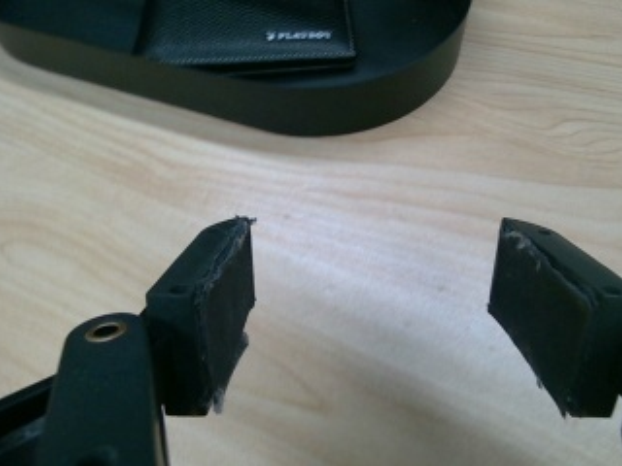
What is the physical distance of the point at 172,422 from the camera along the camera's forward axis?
0.142 m

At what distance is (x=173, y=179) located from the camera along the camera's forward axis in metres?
0.195

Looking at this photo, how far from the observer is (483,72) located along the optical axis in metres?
0.210

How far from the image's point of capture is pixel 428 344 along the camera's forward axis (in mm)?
145

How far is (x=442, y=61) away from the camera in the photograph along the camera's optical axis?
0.616ft

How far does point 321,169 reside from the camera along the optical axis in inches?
7.44

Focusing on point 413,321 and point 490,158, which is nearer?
point 413,321

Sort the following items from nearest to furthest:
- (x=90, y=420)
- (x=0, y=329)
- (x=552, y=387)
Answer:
1. (x=90, y=420)
2. (x=552, y=387)
3. (x=0, y=329)

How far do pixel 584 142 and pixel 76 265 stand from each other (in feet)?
0.736

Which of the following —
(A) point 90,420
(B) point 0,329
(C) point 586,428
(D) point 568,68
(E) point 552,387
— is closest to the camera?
(A) point 90,420

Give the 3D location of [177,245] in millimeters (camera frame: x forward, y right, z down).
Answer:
(177, -54, 5)

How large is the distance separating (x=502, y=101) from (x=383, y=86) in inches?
2.58

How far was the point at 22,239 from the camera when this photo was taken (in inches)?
7.39

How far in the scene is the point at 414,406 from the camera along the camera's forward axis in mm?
135

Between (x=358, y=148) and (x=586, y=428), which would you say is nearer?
(x=586, y=428)

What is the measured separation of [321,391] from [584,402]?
8.7 cm

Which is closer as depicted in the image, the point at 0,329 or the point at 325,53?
the point at 0,329

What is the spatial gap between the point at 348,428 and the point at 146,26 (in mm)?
219

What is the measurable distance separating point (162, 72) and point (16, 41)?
0.096 m

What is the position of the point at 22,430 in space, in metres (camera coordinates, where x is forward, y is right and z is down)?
(0.065, -0.042, 0.029)

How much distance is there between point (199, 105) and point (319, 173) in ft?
0.230

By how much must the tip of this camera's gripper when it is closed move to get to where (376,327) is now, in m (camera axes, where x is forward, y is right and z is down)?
(0.039, 0.007, 0.027)

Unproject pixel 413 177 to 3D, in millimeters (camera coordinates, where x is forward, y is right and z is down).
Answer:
(182, 45, -24)

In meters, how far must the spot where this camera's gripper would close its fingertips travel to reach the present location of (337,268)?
0.053

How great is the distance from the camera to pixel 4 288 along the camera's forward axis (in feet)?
0.578

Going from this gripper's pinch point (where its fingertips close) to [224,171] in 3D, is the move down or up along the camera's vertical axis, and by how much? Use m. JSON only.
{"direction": "up", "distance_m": 0.034}

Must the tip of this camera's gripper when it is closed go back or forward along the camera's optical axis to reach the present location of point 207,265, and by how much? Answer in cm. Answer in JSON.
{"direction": "back", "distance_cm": 3.0}
